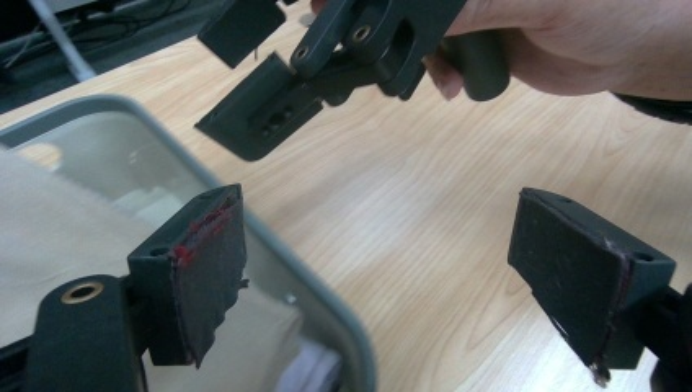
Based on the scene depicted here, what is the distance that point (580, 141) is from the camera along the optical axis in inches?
13.29

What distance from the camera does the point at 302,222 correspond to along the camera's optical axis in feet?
0.92

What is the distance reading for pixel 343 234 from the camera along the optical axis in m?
0.27

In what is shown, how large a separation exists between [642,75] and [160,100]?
1.322 feet

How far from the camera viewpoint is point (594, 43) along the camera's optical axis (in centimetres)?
13.3

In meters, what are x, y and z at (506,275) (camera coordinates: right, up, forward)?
(0.115, -0.056, 0.252)

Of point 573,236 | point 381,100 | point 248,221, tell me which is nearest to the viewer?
point 573,236

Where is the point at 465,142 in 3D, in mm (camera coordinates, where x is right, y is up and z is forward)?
(114, 51, 337)

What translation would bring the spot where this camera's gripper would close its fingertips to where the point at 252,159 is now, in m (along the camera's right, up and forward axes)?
(-0.044, 0.021, 0.017)

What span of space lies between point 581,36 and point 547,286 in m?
0.10

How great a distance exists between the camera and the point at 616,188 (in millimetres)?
301

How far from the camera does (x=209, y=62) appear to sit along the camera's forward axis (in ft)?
1.40

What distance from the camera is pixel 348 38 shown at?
0.321 feet

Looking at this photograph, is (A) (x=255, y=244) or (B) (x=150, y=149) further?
(B) (x=150, y=149)

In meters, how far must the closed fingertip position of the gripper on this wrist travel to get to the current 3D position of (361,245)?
0.16

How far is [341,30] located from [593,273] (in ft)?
0.29

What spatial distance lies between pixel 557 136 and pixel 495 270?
0.565 feet

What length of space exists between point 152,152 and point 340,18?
0.20 meters

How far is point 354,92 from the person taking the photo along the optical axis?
0.39m

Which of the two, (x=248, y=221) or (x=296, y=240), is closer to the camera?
(x=248, y=221)

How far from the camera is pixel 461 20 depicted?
120 mm

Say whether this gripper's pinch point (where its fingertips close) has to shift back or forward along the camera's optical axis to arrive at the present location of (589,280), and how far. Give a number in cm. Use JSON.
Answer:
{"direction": "back", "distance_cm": 4.0}

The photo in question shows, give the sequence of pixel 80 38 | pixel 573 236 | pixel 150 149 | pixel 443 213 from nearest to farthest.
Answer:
pixel 573 236 → pixel 150 149 → pixel 443 213 → pixel 80 38

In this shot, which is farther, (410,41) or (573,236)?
(410,41)

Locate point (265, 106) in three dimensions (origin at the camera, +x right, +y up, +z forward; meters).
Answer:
(-0.027, 0.029, 0.117)

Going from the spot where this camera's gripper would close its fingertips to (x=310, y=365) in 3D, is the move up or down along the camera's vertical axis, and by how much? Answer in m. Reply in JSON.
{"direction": "down", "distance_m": 0.063}

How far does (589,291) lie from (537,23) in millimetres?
100
